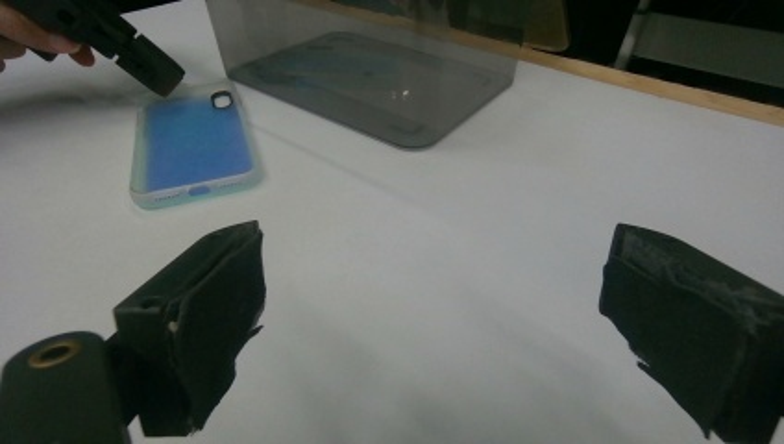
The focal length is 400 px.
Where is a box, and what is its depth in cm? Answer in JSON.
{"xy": [391, 65], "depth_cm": 24.4}
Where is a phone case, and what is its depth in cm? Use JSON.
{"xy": [195, 152], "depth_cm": 27.6}
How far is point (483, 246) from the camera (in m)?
0.213
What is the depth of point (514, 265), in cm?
20.4
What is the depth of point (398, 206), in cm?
23.7
